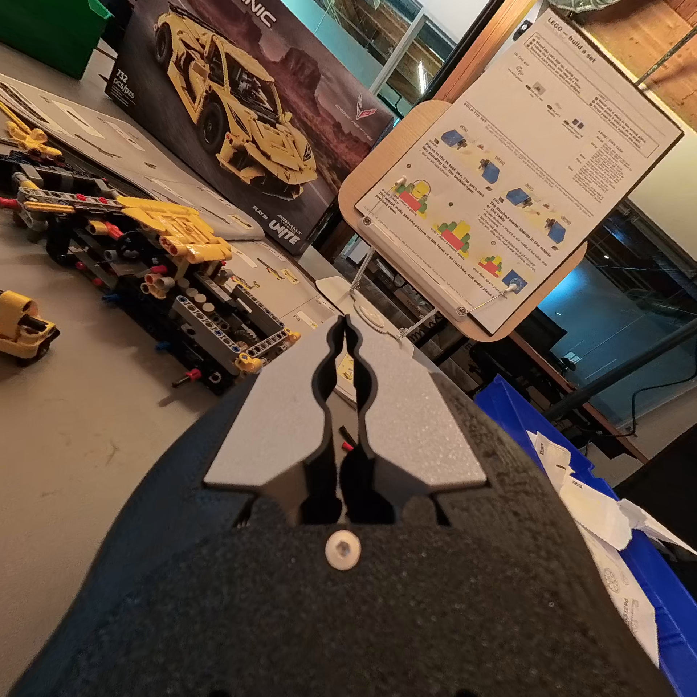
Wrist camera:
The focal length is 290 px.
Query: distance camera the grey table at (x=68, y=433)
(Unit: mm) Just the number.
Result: 140
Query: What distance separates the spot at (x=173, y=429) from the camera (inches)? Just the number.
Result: 6.9
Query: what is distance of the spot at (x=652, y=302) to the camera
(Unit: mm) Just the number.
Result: 3339
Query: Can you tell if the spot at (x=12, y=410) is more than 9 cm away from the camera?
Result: yep
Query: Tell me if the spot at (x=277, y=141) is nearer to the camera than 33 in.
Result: yep
